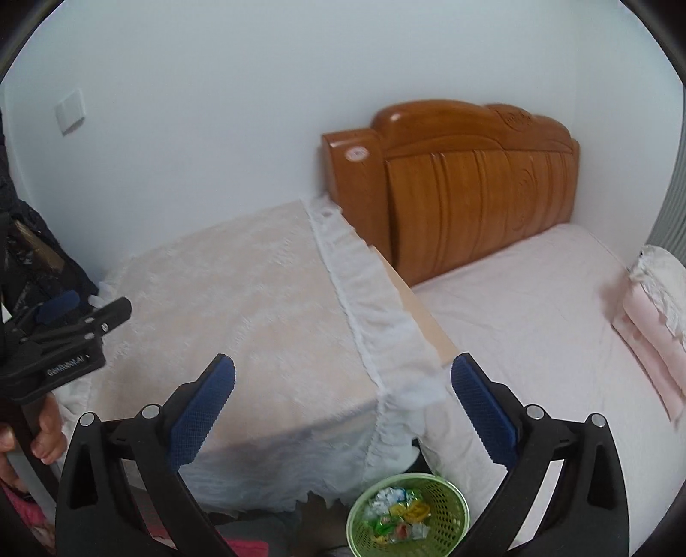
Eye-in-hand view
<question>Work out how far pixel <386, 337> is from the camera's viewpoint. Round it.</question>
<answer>37 centimetres</answer>
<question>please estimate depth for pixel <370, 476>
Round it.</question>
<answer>49 centimetres</answer>
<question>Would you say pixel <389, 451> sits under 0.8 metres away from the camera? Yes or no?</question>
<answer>yes</answer>
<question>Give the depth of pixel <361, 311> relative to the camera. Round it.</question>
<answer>42 centimetres</answer>
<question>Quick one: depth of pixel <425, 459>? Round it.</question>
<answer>56 centimetres</answer>
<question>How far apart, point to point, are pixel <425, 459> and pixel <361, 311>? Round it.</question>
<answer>48 centimetres</answer>
